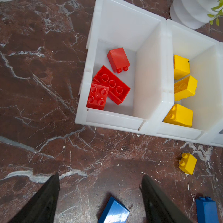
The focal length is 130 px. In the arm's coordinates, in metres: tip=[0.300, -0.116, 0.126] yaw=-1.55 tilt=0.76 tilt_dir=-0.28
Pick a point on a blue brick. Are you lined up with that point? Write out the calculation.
Blue brick: at (113, 211)
Going straight down, the gripper lands at: (78, 163)
Error right in the image ~ 0.053 m
Error up in the image ~ -0.065 m
Image right, in the arm's axes = (cos(yaw), sin(yaw)) = (cos(-1.55), sin(-1.55)) = (0.021, -1.000)
Image up, in the arm's axes = (-sin(yaw), cos(yaw)) = (1.000, 0.021)
Move = error right * image right + error up * image up = 0.053 * (0.021, -1.000) + (-0.065) * (1.000, 0.021) = (-0.064, -0.054) m
New position = tip + move = (0.300, -0.116) + (-0.064, -0.054) = (0.236, -0.170) m
Length of the move = sqrt((-0.064)**2 + (-0.054)**2) = 0.084 m
Lined up (within 0.02 m)? 0.084 >= 0.02, so no
